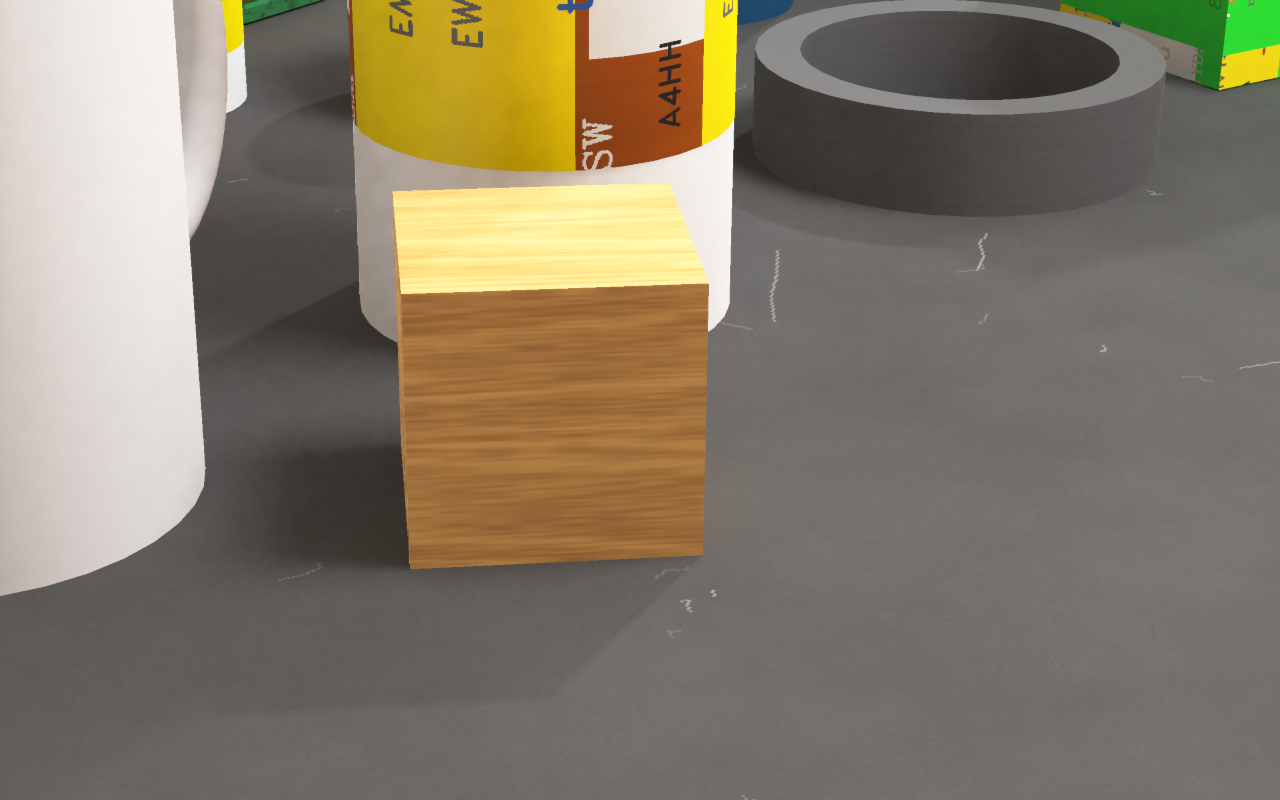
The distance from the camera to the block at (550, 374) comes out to 15.2 in.
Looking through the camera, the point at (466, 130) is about 17.9 in away.
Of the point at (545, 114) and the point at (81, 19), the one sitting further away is the point at (545, 114).
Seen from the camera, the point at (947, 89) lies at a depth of 24.8 in.
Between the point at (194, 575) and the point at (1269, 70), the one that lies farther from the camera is the point at (1269, 70).
